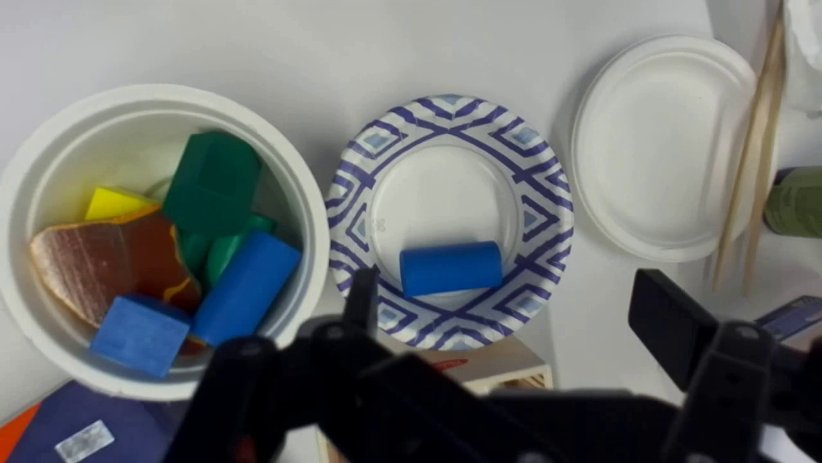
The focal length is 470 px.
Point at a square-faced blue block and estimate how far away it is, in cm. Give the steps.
Position in the image: (138, 339)
Endpoints: (104, 317), (178, 348)
Size in the image = sqrt((178 - 104)^2 + (348 - 317)^2) = 80 px
Real size: about 3.7 cm
Depth = focal length * real size / size in the image = 470 * 3.7 / 80 = 21.7 cm
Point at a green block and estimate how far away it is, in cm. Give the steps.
Position in the image: (207, 204)
Endpoints: (197, 233), (234, 136)
Size in the image = sqrt((234 - 197)^2 + (233 - 136)^2) = 104 px
Real size: about 5.4 cm
Depth = focal length * real size / size in the image = 470 * 5.4 / 104 = 24.4 cm
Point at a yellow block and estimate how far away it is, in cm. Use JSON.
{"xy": [115, 201], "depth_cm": 24.6}
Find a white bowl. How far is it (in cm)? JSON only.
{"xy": [112, 140], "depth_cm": 24.9}
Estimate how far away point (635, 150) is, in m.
0.33
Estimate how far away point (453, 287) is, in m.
0.30
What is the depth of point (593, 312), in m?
0.34
